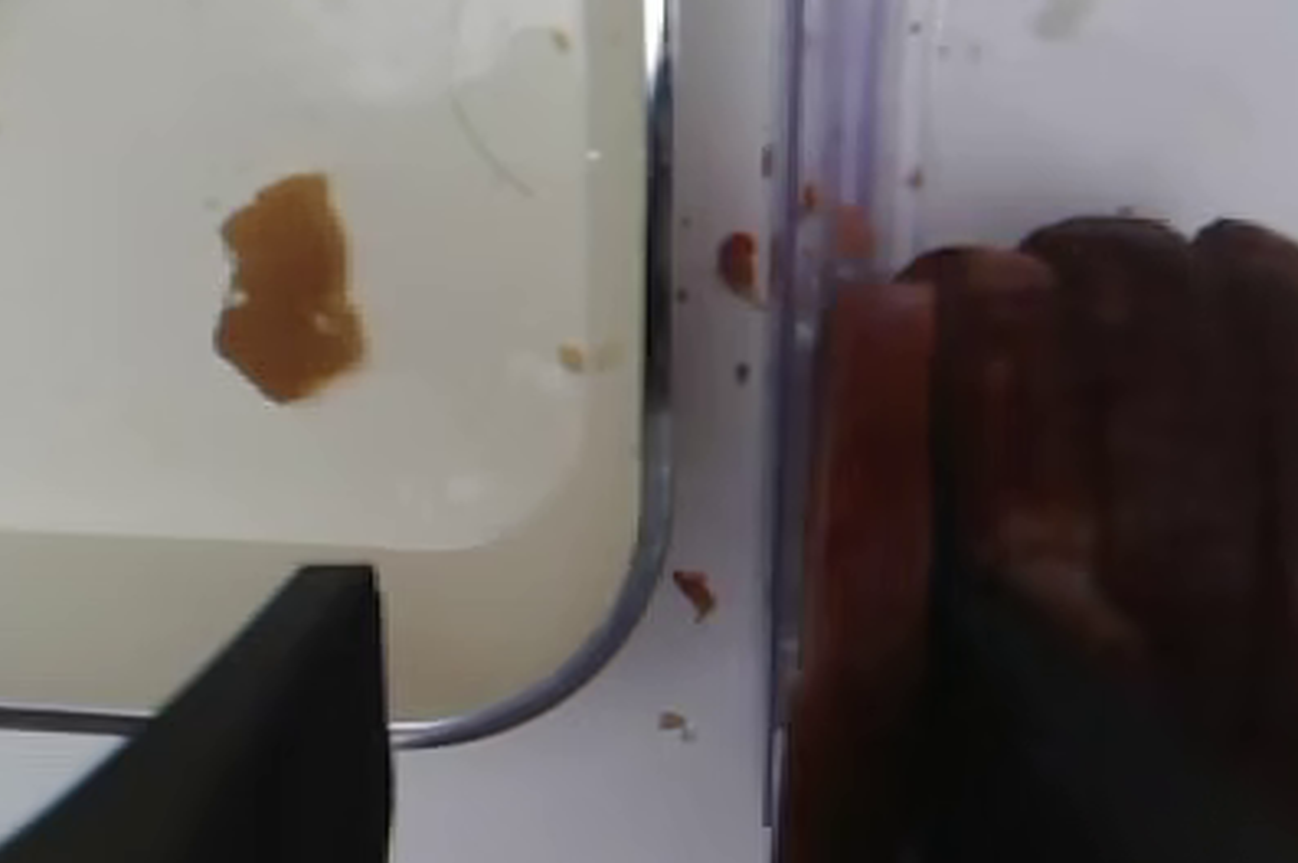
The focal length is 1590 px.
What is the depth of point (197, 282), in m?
0.179
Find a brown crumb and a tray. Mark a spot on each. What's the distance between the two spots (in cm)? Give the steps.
Brown crumb: pixel (292, 289), depth ≈ 17.8 cm
Tray: pixel (423, 11), depth ≈ 16.9 cm
Difference across the image ≈ 3.4 cm
Depth difference = 17.8 - 16.9 = 0.9 cm
Straight-line distance = √(difference across the image² + depth difference²) = √(3.4² + 0.9²) = 3.5 cm
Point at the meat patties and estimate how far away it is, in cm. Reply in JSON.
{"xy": [1172, 537], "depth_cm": 12.2}
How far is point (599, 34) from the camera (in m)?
0.168
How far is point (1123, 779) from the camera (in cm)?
8.7
